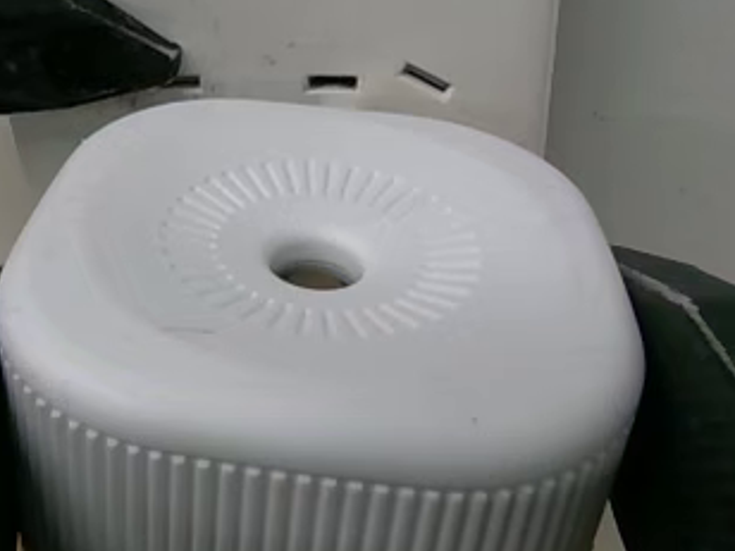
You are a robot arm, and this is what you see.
<question>Please report the distance between the lens and pixel 118,521. I need it in inches.</question>
<answer>about 2.8 inches</answer>
<question>Of pixel 46,232 and pixel 530,175, is the latter farther from the camera? Reply YES or NO.</question>
<answer>YES</answer>
<question>distance from pixel 230,401 to pixel 530,175? I need it in inches.</question>
<answer>about 1.9 inches</answer>
<question>please estimate depth for pixel 84,478
I need it in inches.</question>
<answer>about 2.8 inches</answer>
<question>camera to pixel 230,401 distance pls
I need it in inches.</question>
<answer>about 2.7 inches</answer>
<question>Can you tell if pixel 41,256 is more than 7 inches away from the camera? Reply YES or NO.</question>
<answer>NO</answer>
